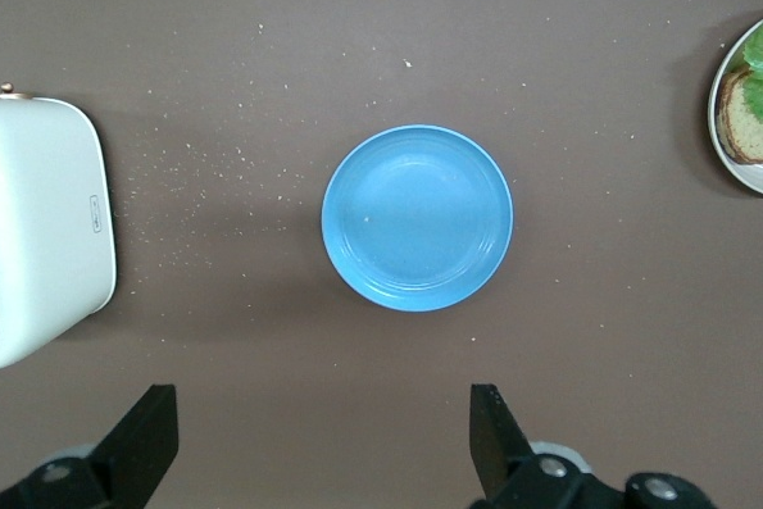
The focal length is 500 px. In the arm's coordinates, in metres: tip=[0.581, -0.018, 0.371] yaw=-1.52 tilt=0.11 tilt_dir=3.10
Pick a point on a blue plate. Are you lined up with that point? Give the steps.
Blue plate: at (418, 217)
Going straight down, the gripper lands at: (350, 196)
Gap right in the image ≈ 0.072 m
Gap up in the image ≈ -0.024 m
Image right, in the arm's axes = (cos(yaw), sin(yaw)) = (cos(-1.52), sin(-1.52)) = (0.051, -0.999)
Image up, in the arm's axes = (-sin(yaw), cos(yaw)) = (0.999, 0.051)
Move = gap right * image right + gap up * image up = 0.072 * (0.051, -0.999) + (-0.024) * (0.999, 0.051) = (-0.020, -0.073) m
Target = tip + move = (0.581, -0.018) + (-0.020, -0.073) = (0.561, -0.091) m
Length of the move = sqrt((-0.020)^2 + (-0.073)^2) = 0.076 m
Lined up (within 0.02 m)? 0.076 >= 0.02, so no
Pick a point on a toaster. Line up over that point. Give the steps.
Toaster: at (32, 227)
Going straight down, the gripper lands at: (350, 196)
Gap right in the image ≈ -0.254 m
Gap up in the image ≈ 0.004 m
Image right, in the arm's axes = (cos(yaw), sin(yaw)) = (cos(-1.52), sin(-1.52)) = (0.051, -0.999)
Image up, in the arm's axes = (-sin(yaw), cos(yaw)) = (0.999, 0.051)
Move = gap right * image right + gap up * image up = -0.254 * (0.051, -0.999) + 0.004 * (0.999, 0.051) = (-0.009, 0.254) m
Target = tip + move = (0.581, -0.018) + (-0.009, 0.254) = (0.572, 0.236) m
Length of the move = sqrt((-0.009)^2 + 0.254^2) = 0.254 m
Lined up before the move (within 0.02 m)? 0.254 >= 0.02, so no
